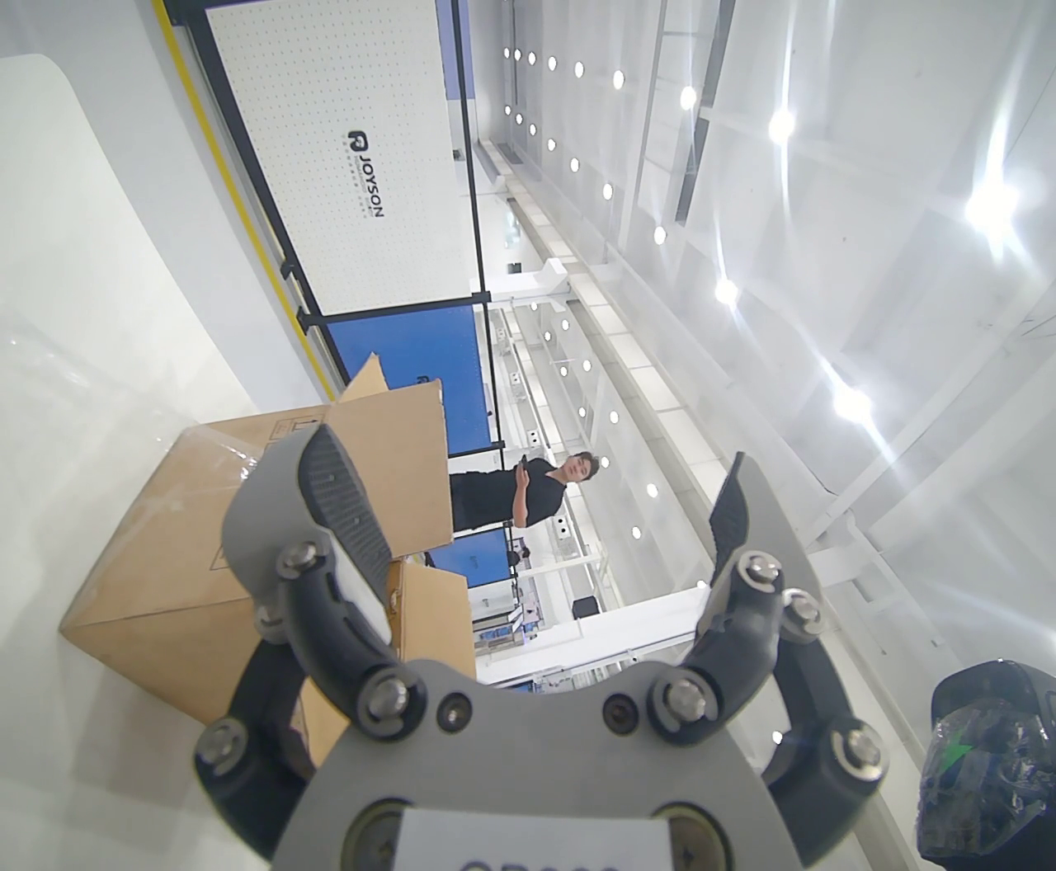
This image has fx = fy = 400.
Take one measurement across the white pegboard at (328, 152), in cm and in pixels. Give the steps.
True size ≈ 93.0 cm
Opposite edges: (260, 161), (450, 138)
Size in the image = √((450 − 260)² + (161 − 138)²) = 191 px
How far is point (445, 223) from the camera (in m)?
2.248
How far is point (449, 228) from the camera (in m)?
2.278
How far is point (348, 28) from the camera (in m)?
1.546
